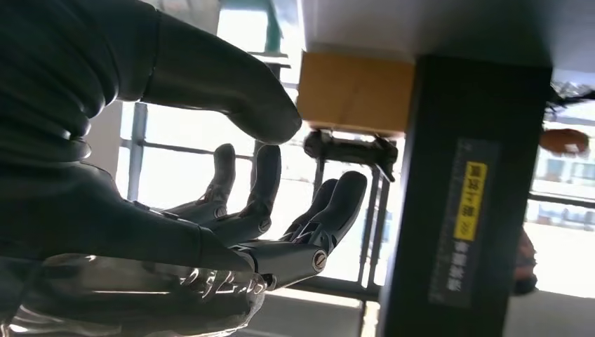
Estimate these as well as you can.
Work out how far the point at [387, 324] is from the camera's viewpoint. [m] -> 0.352 meters.
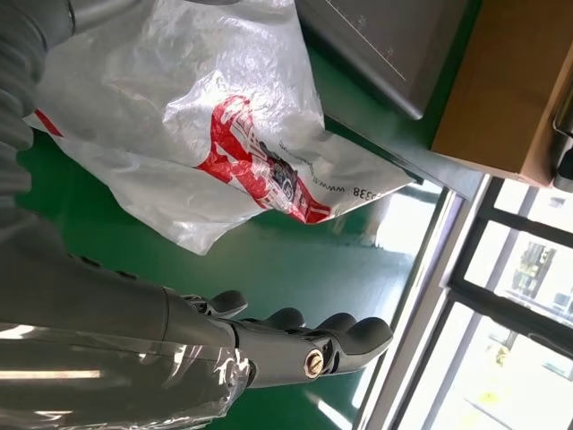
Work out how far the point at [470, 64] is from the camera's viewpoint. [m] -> 0.507 meters.
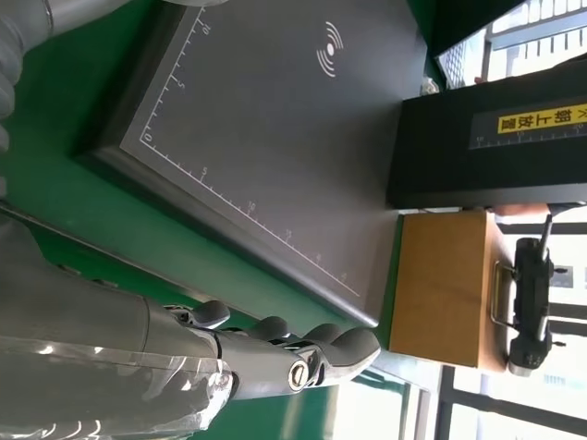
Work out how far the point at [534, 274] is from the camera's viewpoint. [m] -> 0.573 meters.
